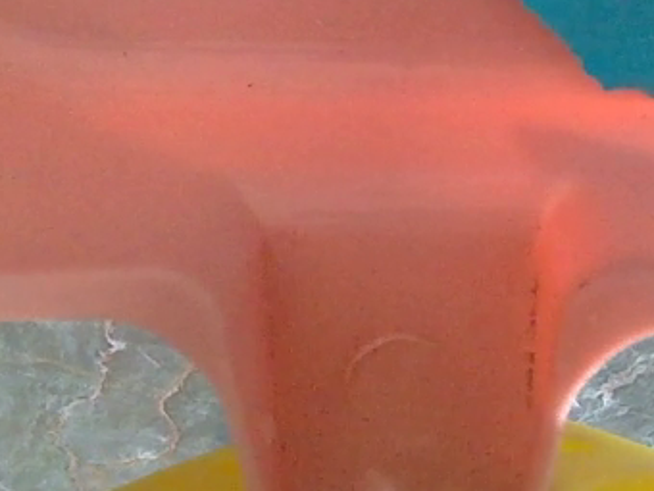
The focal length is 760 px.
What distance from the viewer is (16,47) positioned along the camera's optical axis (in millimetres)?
71

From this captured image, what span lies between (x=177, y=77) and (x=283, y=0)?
0.01m

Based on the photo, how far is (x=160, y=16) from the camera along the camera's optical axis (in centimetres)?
6.9

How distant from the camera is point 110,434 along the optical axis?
0.17 m

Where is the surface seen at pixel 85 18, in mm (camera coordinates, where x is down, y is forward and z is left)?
(-21, 70, 22)

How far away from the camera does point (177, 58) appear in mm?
70

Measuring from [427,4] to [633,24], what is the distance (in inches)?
0.73

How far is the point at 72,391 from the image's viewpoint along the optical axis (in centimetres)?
15.9

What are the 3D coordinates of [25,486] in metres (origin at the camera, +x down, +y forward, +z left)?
(0.056, 0.190, 0.070)

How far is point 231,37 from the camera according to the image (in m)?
0.07

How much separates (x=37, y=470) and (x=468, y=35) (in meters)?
0.16

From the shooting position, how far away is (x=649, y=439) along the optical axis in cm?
15.5

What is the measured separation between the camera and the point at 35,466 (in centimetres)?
18.3

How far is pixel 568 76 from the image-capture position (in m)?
0.07

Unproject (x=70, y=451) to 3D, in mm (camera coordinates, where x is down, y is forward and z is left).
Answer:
(45, 177, 56)
